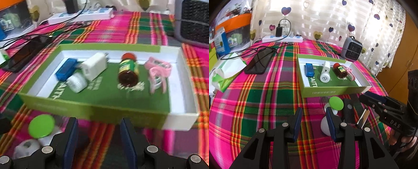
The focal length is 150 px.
- camera depth of the green-and-white box near (180, 122): 15 cm
- pixel (11, 37) distance from the green-and-white box near (180, 122): 67 cm
- pixel (194, 3) / pixel (109, 95) distance: 26 cm
